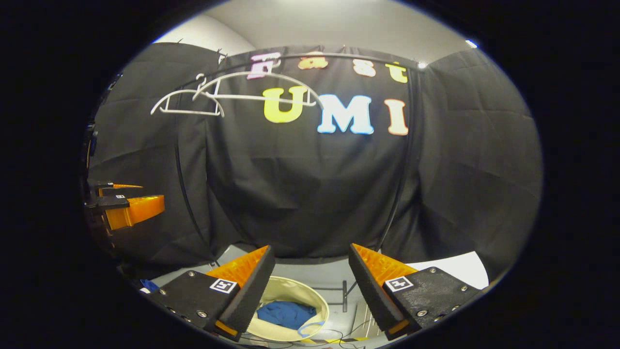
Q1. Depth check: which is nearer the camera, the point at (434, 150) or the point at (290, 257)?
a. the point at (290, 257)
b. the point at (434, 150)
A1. b.

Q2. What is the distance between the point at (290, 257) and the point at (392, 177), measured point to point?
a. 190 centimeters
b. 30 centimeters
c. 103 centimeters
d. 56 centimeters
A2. c.

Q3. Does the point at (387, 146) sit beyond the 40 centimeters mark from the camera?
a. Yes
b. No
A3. a.

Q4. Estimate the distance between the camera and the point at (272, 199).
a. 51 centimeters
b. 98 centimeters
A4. b.

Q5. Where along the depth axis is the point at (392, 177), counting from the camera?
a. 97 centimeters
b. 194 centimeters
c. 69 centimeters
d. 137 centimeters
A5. a.

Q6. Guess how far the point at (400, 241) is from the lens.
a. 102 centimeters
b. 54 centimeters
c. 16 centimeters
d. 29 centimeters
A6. a.

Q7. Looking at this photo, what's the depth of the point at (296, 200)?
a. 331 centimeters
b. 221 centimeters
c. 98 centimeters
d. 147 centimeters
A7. c.

